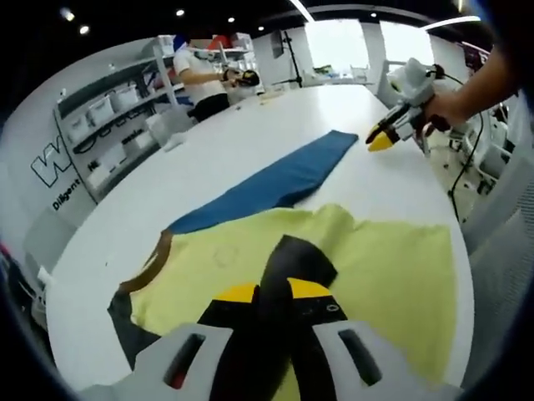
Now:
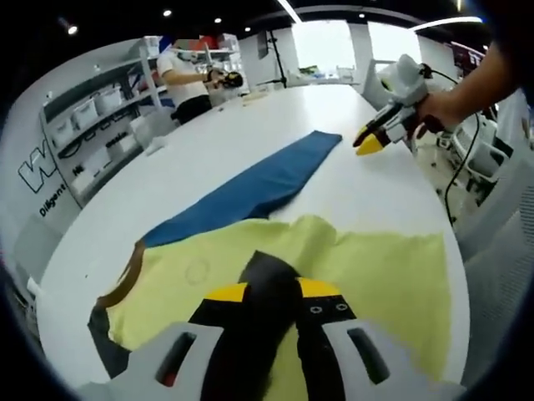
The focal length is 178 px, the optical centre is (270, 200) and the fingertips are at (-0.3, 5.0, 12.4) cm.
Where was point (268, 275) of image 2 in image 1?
[295, 257]
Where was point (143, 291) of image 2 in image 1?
[170, 276]
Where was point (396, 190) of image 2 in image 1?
[407, 185]
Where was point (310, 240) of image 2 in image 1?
[331, 227]
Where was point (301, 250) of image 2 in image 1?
[323, 235]
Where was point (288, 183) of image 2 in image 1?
[310, 177]
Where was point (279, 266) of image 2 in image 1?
[306, 248]
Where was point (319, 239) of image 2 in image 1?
[339, 226]
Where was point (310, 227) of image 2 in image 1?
[331, 215]
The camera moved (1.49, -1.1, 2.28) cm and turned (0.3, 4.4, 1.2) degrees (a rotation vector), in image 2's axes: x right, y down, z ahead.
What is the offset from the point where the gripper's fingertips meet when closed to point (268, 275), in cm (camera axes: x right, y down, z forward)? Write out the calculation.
Match in image 1: (295, 257)
Lens distortion: too large to triangulate
Depth ≈ 12.4 cm
Right of the camera ≈ -0.2 cm
Down from the camera ≈ 5.6 cm
From the fingertips = (right, down, depth) - fingertips = (-0.2, 5.6, 12.4) - (-0.3, 5.0, 12.4) = (0.1, 0.6, 0.0) cm
Would the fingertips close on that exact spot? yes
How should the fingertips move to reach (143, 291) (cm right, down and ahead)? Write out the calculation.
Match in image 1: (170, 276)
Lens distortion: too large to triangulate
Depth ≈ 15.8 cm
Right of the camera ≈ -15.8 cm
Down from the camera ≈ 11.5 cm
From the fingertips = (right, down, depth) - fingertips = (-15.8, 11.5, 15.8) - (-0.3, 5.0, 12.4) = (-15.5, 6.5, 3.4) cm
Would the fingertips close on that exact spot? no
